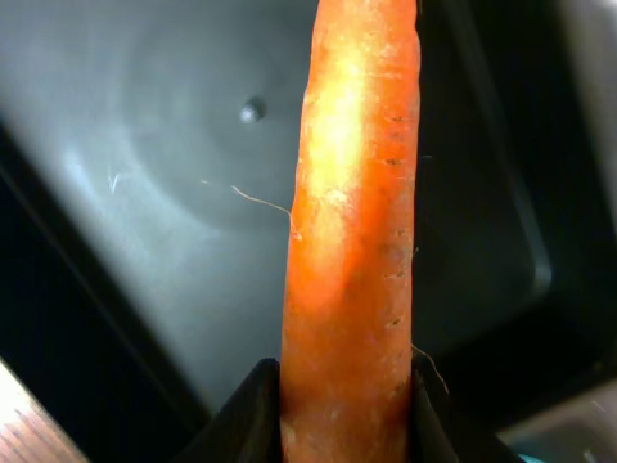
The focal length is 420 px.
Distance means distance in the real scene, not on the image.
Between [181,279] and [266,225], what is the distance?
0.04 meters

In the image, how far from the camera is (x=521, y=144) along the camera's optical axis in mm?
152

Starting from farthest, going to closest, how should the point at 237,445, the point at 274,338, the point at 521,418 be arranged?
the point at 274,338, the point at 521,418, the point at 237,445

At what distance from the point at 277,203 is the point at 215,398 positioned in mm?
83

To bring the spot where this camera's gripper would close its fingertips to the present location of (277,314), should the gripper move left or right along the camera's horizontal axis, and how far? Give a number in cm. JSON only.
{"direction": "left", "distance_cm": 2.0}

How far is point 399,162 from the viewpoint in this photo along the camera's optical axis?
79 mm

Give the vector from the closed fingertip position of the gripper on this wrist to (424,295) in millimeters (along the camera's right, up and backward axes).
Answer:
(40, 8, -73)

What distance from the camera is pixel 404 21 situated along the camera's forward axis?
8.2cm

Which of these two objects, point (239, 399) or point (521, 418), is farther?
point (521, 418)

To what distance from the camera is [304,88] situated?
0.14 m

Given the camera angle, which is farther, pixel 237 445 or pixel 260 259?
pixel 260 259

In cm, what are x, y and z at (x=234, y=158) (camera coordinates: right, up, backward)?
(-2.5, 2.5, -14.9)

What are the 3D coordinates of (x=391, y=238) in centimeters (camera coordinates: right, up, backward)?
(1.6, -0.1, -7.7)

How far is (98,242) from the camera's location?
154 mm

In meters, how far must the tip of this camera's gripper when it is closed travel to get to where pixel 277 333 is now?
0.07

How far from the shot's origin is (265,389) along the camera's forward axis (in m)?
0.08

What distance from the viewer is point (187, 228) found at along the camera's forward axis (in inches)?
6.06

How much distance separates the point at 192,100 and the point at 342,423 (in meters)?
0.11

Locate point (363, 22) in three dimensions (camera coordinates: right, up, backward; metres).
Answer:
(0.011, 0.041, -0.080)

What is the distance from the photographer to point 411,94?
3.26 inches

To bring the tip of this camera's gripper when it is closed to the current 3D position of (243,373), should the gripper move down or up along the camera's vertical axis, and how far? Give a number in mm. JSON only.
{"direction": "down", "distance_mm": 23}

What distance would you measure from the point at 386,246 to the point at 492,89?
0.10 metres

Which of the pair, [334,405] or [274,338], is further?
[274,338]

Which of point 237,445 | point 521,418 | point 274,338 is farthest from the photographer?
point 274,338

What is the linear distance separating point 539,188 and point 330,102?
0.11 meters

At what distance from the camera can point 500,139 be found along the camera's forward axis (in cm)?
15.4
